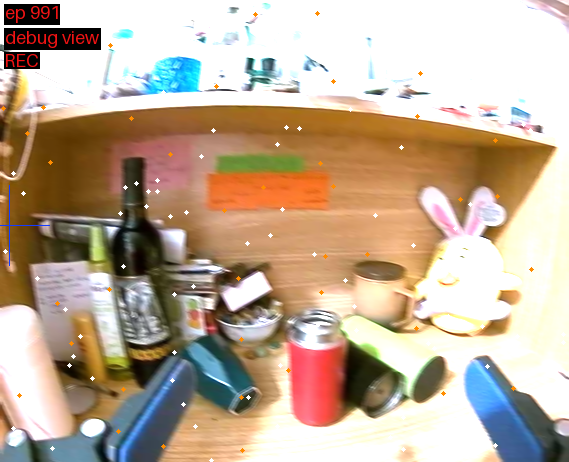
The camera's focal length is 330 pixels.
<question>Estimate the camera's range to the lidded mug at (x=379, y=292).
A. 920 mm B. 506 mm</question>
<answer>B</answer>
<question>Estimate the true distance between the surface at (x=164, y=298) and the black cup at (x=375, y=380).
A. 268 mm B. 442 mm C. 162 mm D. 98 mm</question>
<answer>A</answer>
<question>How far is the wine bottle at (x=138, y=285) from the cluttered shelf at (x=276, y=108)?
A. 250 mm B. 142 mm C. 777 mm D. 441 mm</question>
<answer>A</answer>
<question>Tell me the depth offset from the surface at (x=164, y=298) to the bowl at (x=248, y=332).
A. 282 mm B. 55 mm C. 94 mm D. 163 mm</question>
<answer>C</answer>
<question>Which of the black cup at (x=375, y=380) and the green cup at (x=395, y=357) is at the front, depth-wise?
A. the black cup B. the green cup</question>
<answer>A</answer>
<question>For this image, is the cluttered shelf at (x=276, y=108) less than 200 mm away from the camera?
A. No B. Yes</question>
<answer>A</answer>
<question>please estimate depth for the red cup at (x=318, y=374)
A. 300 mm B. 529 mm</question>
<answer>A</answer>
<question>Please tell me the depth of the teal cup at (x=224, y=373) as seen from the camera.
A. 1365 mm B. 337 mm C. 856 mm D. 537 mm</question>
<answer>B</answer>
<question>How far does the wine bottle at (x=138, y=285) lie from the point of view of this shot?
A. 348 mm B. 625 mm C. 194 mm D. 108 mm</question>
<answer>A</answer>
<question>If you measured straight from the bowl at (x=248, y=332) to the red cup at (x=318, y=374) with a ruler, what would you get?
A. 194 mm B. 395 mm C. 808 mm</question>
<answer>A</answer>
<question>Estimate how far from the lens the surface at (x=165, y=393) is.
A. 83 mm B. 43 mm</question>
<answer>A</answer>
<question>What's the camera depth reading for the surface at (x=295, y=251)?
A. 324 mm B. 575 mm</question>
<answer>B</answer>
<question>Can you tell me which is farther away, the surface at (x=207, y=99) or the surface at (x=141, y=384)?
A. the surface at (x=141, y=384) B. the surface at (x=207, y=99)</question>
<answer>A</answer>
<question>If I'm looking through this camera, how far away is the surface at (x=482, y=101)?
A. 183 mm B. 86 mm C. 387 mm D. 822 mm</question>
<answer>C</answer>
